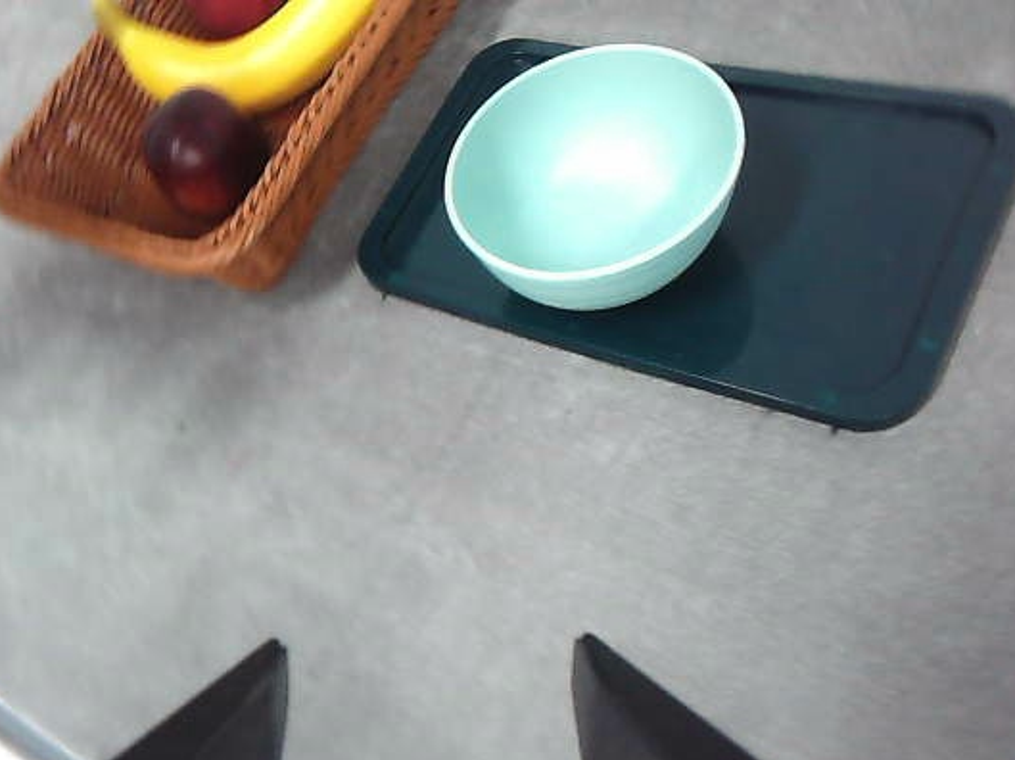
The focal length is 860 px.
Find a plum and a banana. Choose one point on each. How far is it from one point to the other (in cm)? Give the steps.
Plum: pixel (202, 152), depth ≈ 43.9 cm
Banana: pixel (248, 64), depth ≈ 47.4 cm
Difference in the image plane ≈ 6.2 cm
Depth difference = 47.4 − 43.9 = 3.5 cm
Total distance = √(difference in the image plane² + depth difference²) = √(6.2² + 3.5²) = 7.1 cm
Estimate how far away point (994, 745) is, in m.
0.274
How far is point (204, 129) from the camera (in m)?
0.438
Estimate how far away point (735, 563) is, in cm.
32.5
